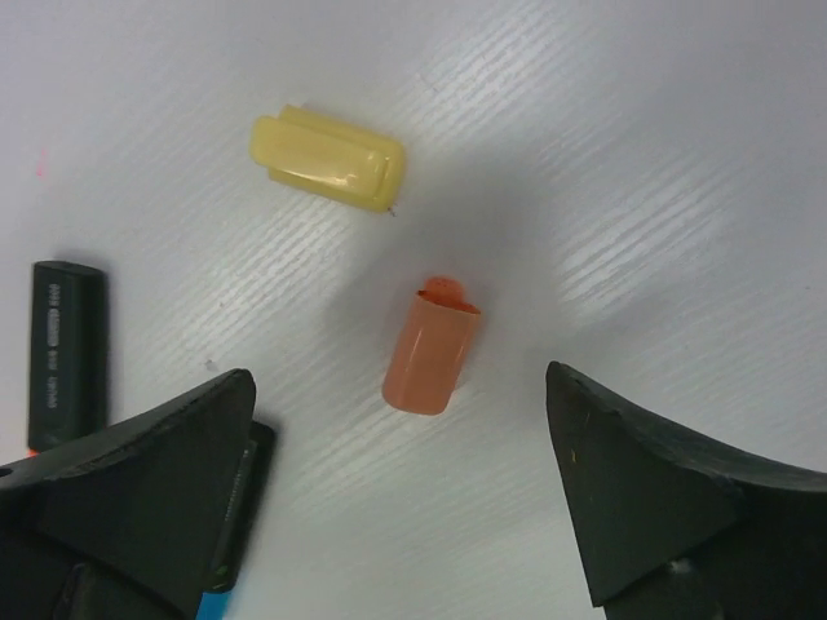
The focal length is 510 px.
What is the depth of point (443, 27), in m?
0.156
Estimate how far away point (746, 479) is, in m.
0.067
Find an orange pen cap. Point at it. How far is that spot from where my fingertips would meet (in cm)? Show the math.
Where the fingertips would meet: at (398, 379), depth ~ 14.9 cm
Orange pen cap: at (441, 323), depth ~ 16.4 cm
Ahead = object depth - fingertip depth = 16.4 - 14.9 = 1.5 cm
Right of the fingertips ~ 1.3 cm
Down from the fingertips ~ -1.6 cm
Total distance = sqrt(ahead**2 + right**2 + down**2) = sqrt(1.5**2 + 1.3**2 + (-1.6)**2) = 2.5 cm
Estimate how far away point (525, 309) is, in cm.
17.7
